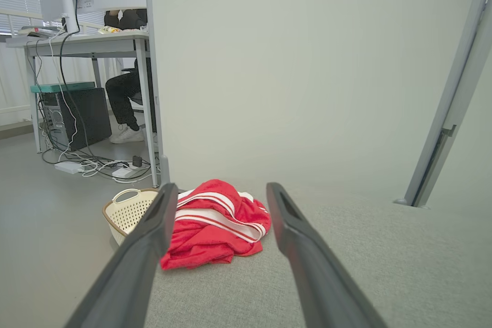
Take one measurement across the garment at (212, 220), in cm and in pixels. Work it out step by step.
Actual size ≈ 13.2 cm
Opposite edges: (207, 181), (218, 263)
Size in the image = √((218 - 207)² + (263 - 181)²) = 83 px
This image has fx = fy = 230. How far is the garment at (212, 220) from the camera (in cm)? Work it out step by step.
Depth = focal length × actual size / size in the image = 230 × 13.2 / 83 = 36.6 cm
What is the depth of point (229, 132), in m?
0.910
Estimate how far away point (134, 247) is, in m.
0.072
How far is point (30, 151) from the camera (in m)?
1.842
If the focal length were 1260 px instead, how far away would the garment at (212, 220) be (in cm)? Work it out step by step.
Depth = focal length × actual size / size in the image = 1260 × 13.2 / 83 = 200.4 cm
